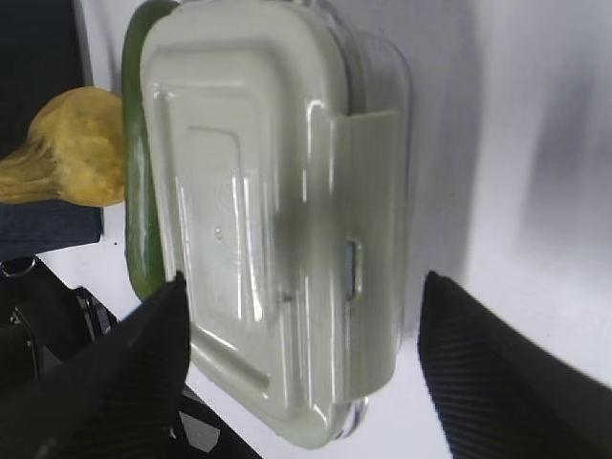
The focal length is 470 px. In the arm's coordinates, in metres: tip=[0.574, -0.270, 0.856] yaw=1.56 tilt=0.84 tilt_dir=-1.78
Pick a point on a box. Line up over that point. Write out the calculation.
Box: pixel (278, 191)
Going straight down, the gripper lands at: (331, 297)
Error right in the image ≈ -0.014 m
Error up in the image ≈ 0.029 m
Image right, in the arm's axes = (cos(yaw), sin(yaw)) = (cos(1.56), sin(1.56)) = (0.011, 1.000)
Image up, in the arm's axes = (-sin(yaw), cos(yaw)) = (-1.000, 0.011)
Move = error right × image right + error up × image up = -0.014 × (0.011, 1.000) + 0.029 × (-1.000, 0.011) = (-0.029, -0.014) m
New position = tip + move = (0.574, -0.270) + (-0.029, -0.014) = (0.545, -0.284) m
Distance to move = √((-0.029)² + (-0.014)²) = 0.032 m
Already lined up (within 0.02 m)? 0.032 ≥ 0.02, so no
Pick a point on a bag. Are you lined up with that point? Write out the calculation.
Bag: pixel (38, 57)
Going straight down, the gripper lands at: (331, 297)
Error right in the image ≈ -0.303 m
Error up in the image ≈ 0.070 m
Image right, in the arm's axes = (cos(yaw), sin(yaw)) = (cos(1.56), sin(1.56)) = (0.011, 1.000)
Image up, in the arm's axes = (-sin(yaw), cos(yaw)) = (-1.000, 0.011)
Move = error right × image right + error up × image up = -0.303 × (0.011, 1.000) + 0.070 × (-1.000, 0.011) = (-0.073, -0.302) m
New position = tip + move = (0.574, -0.270) + (-0.073, -0.302) = (0.501, -0.572) m
Distance to move = √((-0.073)² + (-0.302)²) = 0.311 m
Lined up (within 0.02 m)? 0.311 ≥ 0.02, so no
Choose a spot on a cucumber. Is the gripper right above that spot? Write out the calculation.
Cucumber: pixel (139, 220)
Going straight down, the gripper lands at: (331, 297)
Error right in the image ≈ -0.152 m
Error up in the image ≈ -0.015 m (measured in the arm's xy plane; from this camera angle, the point appears above the landing spot)
Image right, in the arm's axes = (cos(yaw), sin(yaw)) = (cos(1.56), sin(1.56)) = (0.011, 1.000)
Image up, in the arm's axes = (-sin(yaw), cos(yaw)) = (-1.000, 0.011)
Move = error right × image right + error up × image up = -0.152 × (0.011, 1.000) + (-0.015) × (-1.000, 0.011) = (0.013, -0.152) m
New position = tip + move = (0.574, -0.270) + (0.013, -0.152) = (0.587, -0.422) m
Distance to move = √(0.013² + (-0.152)²) = 0.153 m
Lined up (within 0.02 m)? 0.153 ≥ 0.02, so no
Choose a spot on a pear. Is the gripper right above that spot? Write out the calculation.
Pear: pixel (67, 147)
Going straight down, the gripper lands at: (331, 297)
Error right in the image ≈ -0.210 m
Error up in the image ≈ 0.019 m
Image right, in the arm's axes = (cos(yaw), sin(yaw)) = (cos(1.56), sin(1.56)) = (0.011, 1.000)
Image up, in the arm's axes = (-sin(yaw), cos(yaw)) = (-1.000, 0.011)
Move = error right × image right + error up × image up = -0.210 × (0.011, 1.000) + 0.019 × (-1.000, 0.011) = (-0.021, -0.210) m
New position = tip + move = (0.574, -0.270) + (-0.021, -0.210) = (0.553, -0.480) m
Distance to move = √((-0.021)² + (-0.210)²) = 0.211 m
Lined up (within 0.02 m)? 0.211 ≥ 0.02, so no
